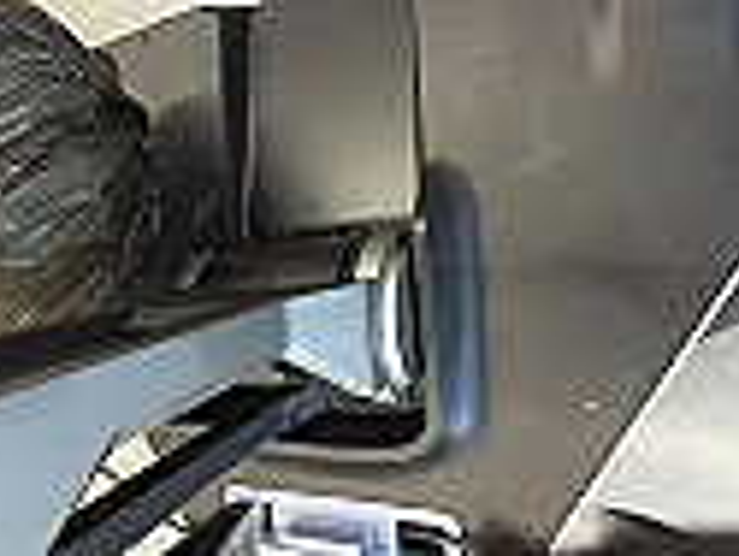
Pixel (617, 215) appears at a camera distance of 367 millimeters.
Depth-wise, of pixel (570, 32) and pixel (245, 316), the nearer is pixel (245, 316).
Weighing pixel (298, 405) against pixel (529, 133) for camera distance, the nearer is pixel (298, 405).
Relative to the camera, pixel (257, 215) sits at a depth of 515 millimeters.
From the viewpoint of this photo, pixel (399, 351) is 343 millimeters away.
